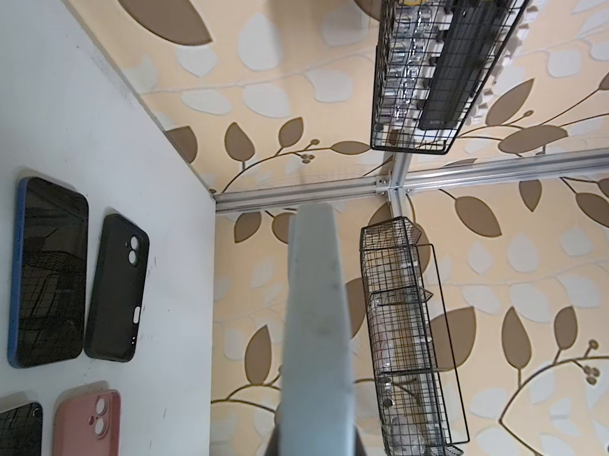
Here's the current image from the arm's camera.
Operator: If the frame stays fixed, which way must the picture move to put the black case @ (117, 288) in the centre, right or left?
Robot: right
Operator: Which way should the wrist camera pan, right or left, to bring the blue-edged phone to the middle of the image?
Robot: left
